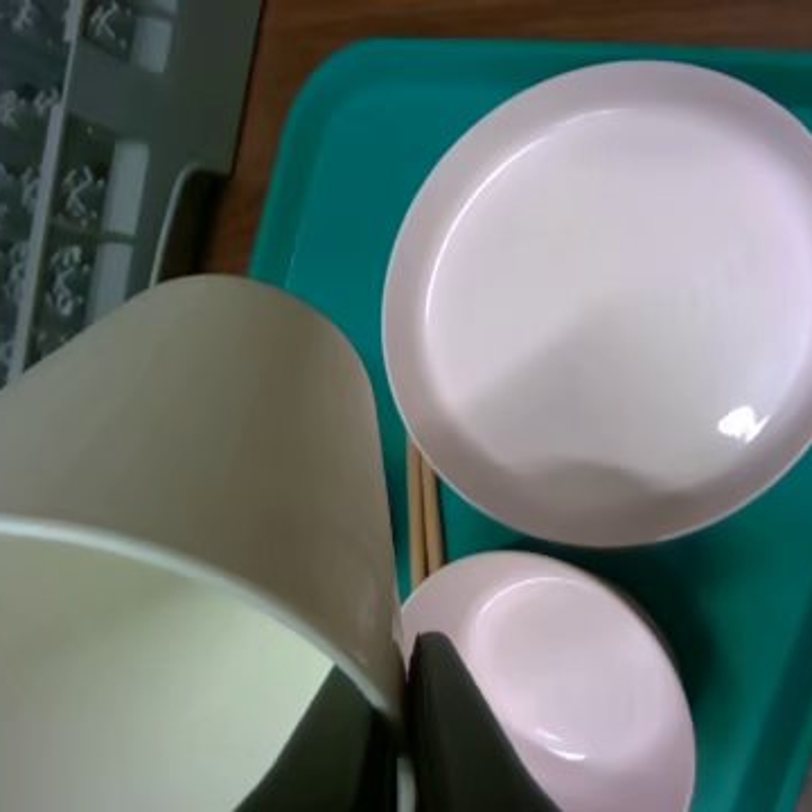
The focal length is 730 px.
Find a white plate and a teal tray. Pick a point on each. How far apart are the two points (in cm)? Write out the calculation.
White plate: at (625, 285), depth ≈ 29.1 cm
Teal tray: at (752, 589), depth ≈ 26.5 cm
Offset in the image plane ≈ 12.1 cm
Depth offset = 29.1 − 26.5 = 2.6 cm
Total distance = √(offset in the image plane² + depth offset²) = √(12.1² + 2.6²) = 12.4 cm
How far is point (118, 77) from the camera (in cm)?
35.6
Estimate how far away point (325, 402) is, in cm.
10.5
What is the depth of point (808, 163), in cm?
24.6
